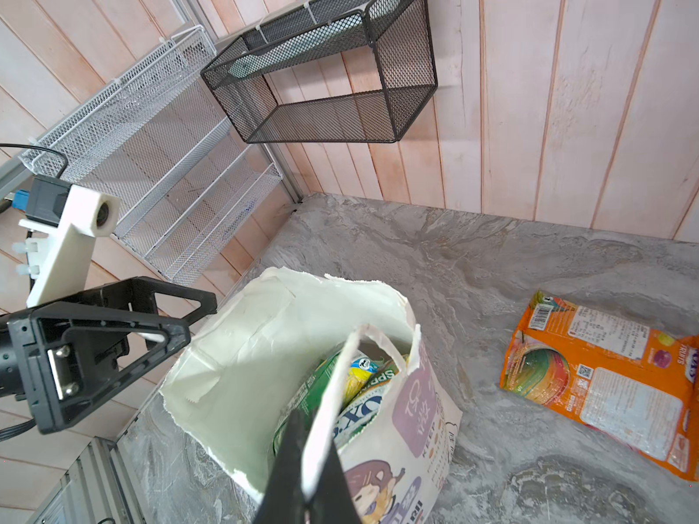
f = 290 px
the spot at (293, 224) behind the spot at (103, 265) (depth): 10.5 inches.
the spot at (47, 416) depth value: 6.0 inches.
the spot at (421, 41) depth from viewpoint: 16.2 inches.
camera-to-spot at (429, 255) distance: 22.3 inches.
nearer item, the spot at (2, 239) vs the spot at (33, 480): The spot at (2, 239).
